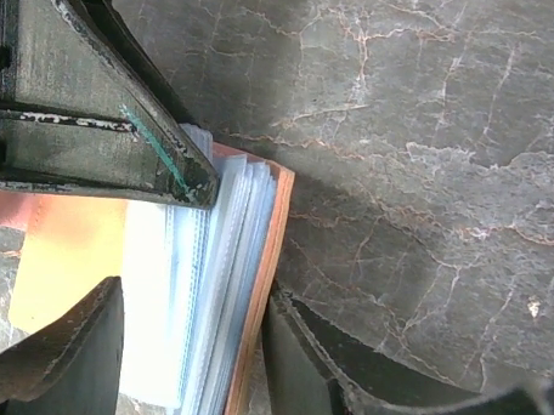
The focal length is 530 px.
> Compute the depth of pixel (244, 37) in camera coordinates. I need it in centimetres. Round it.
21 centimetres from the camera.
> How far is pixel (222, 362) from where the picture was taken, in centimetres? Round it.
Approximately 15 centimetres.
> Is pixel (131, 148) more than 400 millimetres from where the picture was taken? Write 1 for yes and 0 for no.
0
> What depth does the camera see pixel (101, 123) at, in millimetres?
The camera is 160 millimetres from pixel (101, 123).
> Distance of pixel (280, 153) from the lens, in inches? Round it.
I'd estimate 8 inches.
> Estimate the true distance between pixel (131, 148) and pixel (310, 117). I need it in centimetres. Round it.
They're about 7 centimetres apart.
